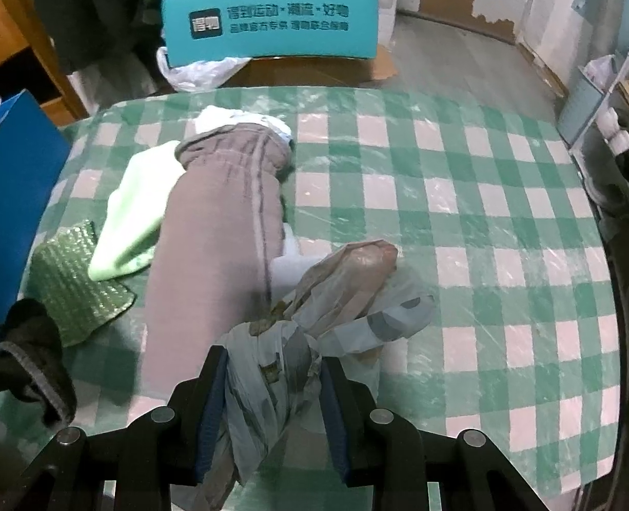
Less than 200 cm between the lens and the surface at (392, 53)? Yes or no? yes
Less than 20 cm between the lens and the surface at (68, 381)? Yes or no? yes
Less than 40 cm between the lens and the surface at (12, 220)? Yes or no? yes
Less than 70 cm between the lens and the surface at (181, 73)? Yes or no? yes
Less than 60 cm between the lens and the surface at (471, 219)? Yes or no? yes
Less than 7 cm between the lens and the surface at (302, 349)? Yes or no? no
